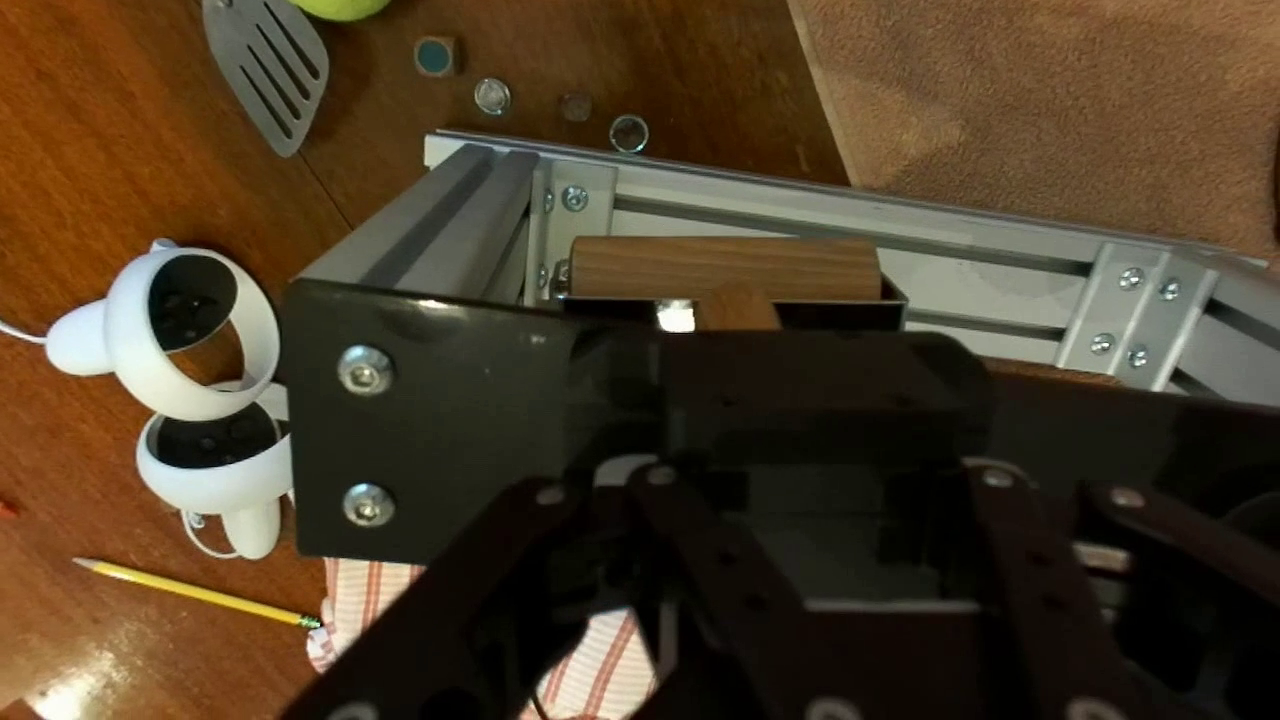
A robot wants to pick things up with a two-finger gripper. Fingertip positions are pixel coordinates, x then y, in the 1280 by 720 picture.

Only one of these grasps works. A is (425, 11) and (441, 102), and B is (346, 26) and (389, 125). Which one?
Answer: A

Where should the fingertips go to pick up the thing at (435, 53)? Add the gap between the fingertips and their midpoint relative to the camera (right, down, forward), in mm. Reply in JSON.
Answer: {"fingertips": [[401, 59], [479, 54]], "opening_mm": 41, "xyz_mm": [-109, -162, 389]}

